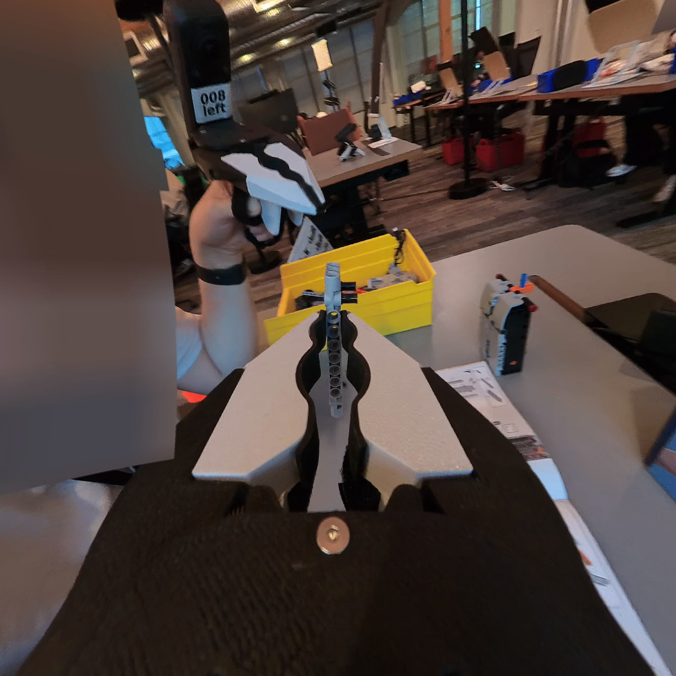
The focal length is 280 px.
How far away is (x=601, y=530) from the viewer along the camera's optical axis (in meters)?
0.23

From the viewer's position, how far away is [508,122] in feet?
12.02

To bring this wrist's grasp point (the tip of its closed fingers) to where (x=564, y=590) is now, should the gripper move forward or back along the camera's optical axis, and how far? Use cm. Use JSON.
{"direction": "back", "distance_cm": 10.6}

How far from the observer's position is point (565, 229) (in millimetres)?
600

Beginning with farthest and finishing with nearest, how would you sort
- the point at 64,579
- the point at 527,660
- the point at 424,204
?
the point at 424,204
the point at 64,579
the point at 527,660

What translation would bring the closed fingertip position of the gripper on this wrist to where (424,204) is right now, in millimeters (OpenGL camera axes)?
(939, 1440, -2923)

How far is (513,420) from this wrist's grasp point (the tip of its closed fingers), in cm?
27.2

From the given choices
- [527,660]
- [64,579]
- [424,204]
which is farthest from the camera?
[424,204]

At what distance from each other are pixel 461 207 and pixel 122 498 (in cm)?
320.3

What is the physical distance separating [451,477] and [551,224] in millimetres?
2595

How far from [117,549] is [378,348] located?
8.4 centimetres

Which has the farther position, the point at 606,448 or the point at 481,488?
the point at 606,448

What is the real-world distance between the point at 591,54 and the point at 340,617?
7.96 meters

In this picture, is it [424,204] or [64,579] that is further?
[424,204]

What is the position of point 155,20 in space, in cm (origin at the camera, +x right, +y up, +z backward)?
(-129.3, 224.1, -200.4)

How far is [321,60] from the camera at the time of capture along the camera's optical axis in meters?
4.59

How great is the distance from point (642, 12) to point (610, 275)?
2050mm

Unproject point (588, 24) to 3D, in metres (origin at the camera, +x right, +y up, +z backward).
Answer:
(1.412, 1.767, -1.601)

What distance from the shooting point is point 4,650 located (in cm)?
22.0

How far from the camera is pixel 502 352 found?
0.35m

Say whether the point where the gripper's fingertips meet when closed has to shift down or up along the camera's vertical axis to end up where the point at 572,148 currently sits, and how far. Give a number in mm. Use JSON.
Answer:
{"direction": "up", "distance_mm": 1505}

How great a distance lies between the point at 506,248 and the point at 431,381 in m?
0.65

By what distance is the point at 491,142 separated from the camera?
312.0cm

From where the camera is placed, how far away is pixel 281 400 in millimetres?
83

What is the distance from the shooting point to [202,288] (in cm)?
36.9

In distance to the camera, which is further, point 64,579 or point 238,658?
point 64,579

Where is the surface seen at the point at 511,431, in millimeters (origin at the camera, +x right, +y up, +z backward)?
(184, -99, -301)
